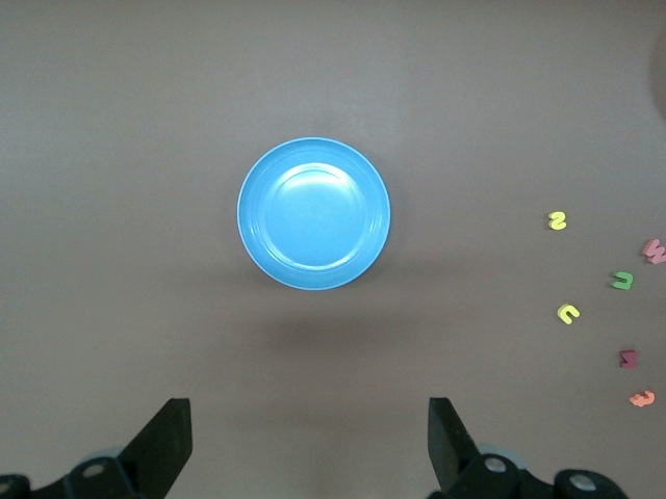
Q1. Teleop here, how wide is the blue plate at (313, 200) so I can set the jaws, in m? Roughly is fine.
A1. Width-wise, the blue plate at (313, 200) comes in at 0.20m.

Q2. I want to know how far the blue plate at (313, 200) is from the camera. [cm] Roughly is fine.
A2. The depth of the blue plate at (313, 200) is 53cm.

